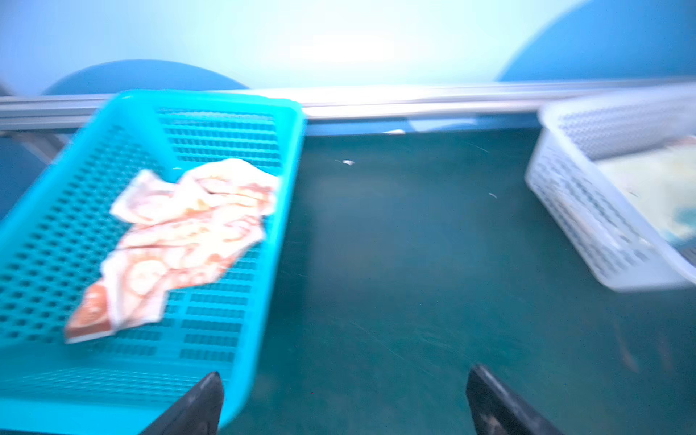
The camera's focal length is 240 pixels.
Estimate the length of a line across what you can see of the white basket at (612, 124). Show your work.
Physical size ≈ 25.4 cm
Edges: (610, 93), (610, 288)
Apparent size = 288 − 93 = 195 px
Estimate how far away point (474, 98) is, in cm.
38.5
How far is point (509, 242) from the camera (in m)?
0.353
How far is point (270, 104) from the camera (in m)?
0.314
